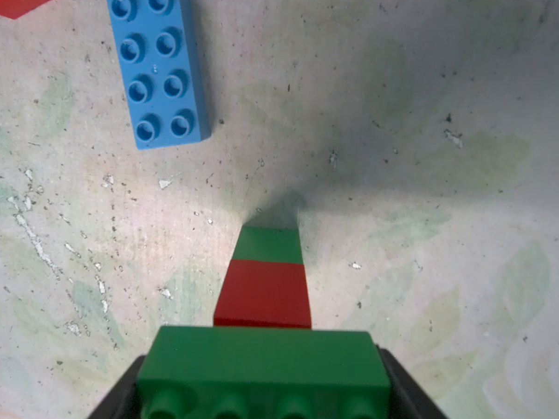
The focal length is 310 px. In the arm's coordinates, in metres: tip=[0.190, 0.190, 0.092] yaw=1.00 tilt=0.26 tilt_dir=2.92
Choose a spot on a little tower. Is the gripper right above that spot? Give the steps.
Little tower: pixel (266, 283)
Going straight down, the gripper lands at: (256, 363)
Gap right in the picture ≈ 0.001 m
Gap up in the picture ≈ 0.008 m
Picture right, in the arm's axes = (cos(yaw), sin(yaw)) = (cos(1.00), sin(1.00)) = (0.540, 0.841)
Picture up, in the arm's axes = (-sin(yaw), cos(yaw)) = (-0.841, 0.540)
Move = gap right × picture right + gap up × picture up = 0.001 × (0.540, 0.841) + 0.008 × (-0.841, 0.540) = (-0.006, 0.005) m
Target = tip + move = (0.190, 0.190) + (-0.006, 0.005) = (0.184, 0.195) m
Distance to move = √((-0.006)² + 0.005²) = 0.008 m
Lined up (within 0.02 m)? 0.008 < 0.02, so yes
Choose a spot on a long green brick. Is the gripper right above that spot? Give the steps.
Long green brick: pixel (263, 370)
Going straight down, the gripper lands at: (256, 363)
Gap right in the picture ≈ 0.003 m
Gap up in the picture ≈ 0.012 m, ignoring height (the point only appears below the landing spot because of the viewpoint)
Picture right, in the arm's axes = (cos(yaw), sin(yaw)) = (cos(1.00), sin(1.00)) = (0.540, 0.841)
Picture up, in the arm's axes = (-sin(yaw), cos(yaw)) = (-0.841, 0.540)
Move = gap right × picture right + gap up × picture up = 0.003 × (0.540, 0.841) + 0.012 × (-0.841, 0.540) = (-0.008, 0.009) m
Target = tip + move = (0.190, 0.190) + (-0.008, 0.009) = (0.182, 0.199) m
Distance to move = √((-0.008)² + 0.009²) = 0.012 m
Lined up (within 0.02 m)? 0.012 < 0.02, so yes
